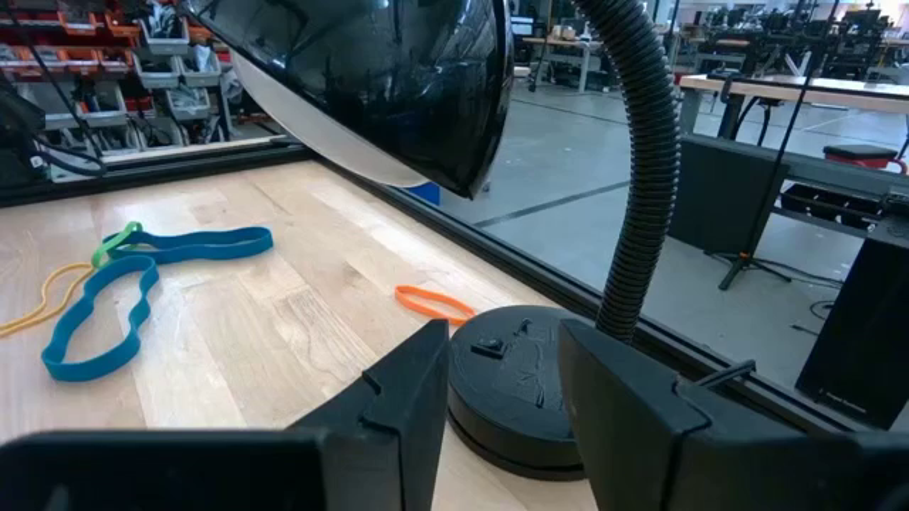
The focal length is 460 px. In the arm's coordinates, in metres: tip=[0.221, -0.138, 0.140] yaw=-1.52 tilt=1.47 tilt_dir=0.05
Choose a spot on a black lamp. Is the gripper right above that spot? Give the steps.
Black lamp: at (377, 75)
Going straight down, the gripper lands: below the image
Error right in the image ≈ -0.039 m
Error up in the image ≈ 0.075 m
Image right, in the arm's axes = (cos(yaw), sin(yaw)) = (cos(-1.52), sin(-1.52)) = (0.051, -0.999)
Image up, in the arm's axes = (-sin(yaw), cos(yaw)) = (0.999, 0.051)
Move = error right × image right + error up × image up = -0.039 × (0.051, -0.999) + 0.075 × (0.999, 0.051) = (0.073, 0.043) m
Target = tip + move = (0.221, -0.138) + (0.073, 0.043) = (0.294, -0.095) m
Distance to move = √(0.073² + 0.043²) = 0.085 m
Lined up (within 0.02 m)? 0.085 ≥ 0.02, so no
